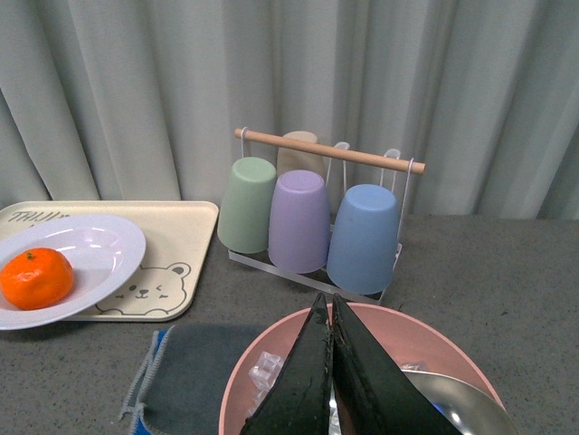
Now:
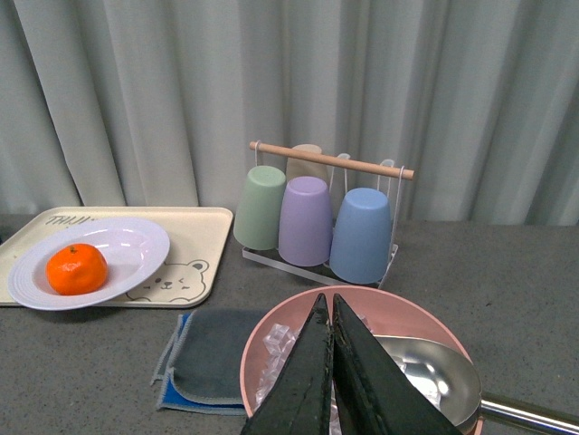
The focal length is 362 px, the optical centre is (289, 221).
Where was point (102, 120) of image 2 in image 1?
[68, 104]
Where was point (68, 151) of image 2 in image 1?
[29, 140]
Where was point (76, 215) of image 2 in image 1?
[44, 210]
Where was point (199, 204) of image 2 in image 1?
[181, 197]
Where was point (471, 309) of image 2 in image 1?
[486, 319]
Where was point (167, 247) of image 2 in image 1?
[143, 249]
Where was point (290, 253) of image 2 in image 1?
[282, 257]
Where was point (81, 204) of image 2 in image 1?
[49, 198]
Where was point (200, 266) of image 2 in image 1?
[181, 271]
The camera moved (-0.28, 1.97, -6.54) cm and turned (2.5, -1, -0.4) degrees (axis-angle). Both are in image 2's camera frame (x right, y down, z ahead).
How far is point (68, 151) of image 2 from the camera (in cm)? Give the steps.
Same point in image 1: (29, 140)
Lens distortion: small
Corrected for the turn = (29, 140) rotated by (-2.5, 1, 0.4) degrees = (41, 156)
Shift in x = 41 − 68 = -27 px
Pixels from centre = 41 − 289 = -248 px
Depth = (focal length × move right − pixels from centre × move ahead) / shift = (362 × (-0.28) − (-248) × (-6.54)) / (-27) = (-101.36 − 1621.92) / (-27) = -1723.28 / (-27) = 63.8 cm
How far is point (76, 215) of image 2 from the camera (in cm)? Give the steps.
Same point in image 1: (44, 210)
Lens distortion: small
Corrected for the turn = (44, 210) rotated by (-2.5, 1, 0.4) degrees = (53, 224)
Shift in x = 53 − 76 = -23 px
Pixels from centre = 53 − 289 = -236 px
Depth = (focal length × move right − pixels from centre × move ahead) / shift = (362 × (-0.28) − (-236) × (-6.54)) / (-23) = (-101.36 − 1543.44) / (-23) = -1644.8 / (-23) = 71.5 cm
